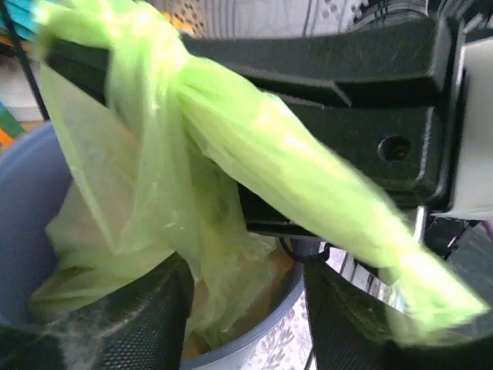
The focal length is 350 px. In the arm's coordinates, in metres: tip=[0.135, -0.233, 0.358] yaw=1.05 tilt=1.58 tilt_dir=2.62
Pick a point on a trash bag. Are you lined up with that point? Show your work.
Trash bag: pixel (171, 101)
Going straight down, the gripper lands at: (228, 339)
Offset right in the picture ≈ -0.031 m
Offset up in the picture ≈ 0.008 m
Picture right, in the arm's axes = (cos(yaw), sin(yaw)) = (cos(1.05), sin(1.05)) = (0.498, 0.867)
Picture up, in the arm's axes = (-sin(yaw), cos(yaw)) = (-0.867, 0.498)
Move = offset right × picture right + offset up × picture up = -0.031 × (0.498, 0.867) + 0.008 × (-0.867, 0.498) = (-0.022, -0.023) m
Goal = tip + move = (0.135, -0.233) + (-0.022, -0.023) = (0.113, -0.256) m
Length of the move = √((-0.022)² + (-0.023)²) = 0.032 m
Lined up (within 0.02 m)? 0.032 ≥ 0.02, so no
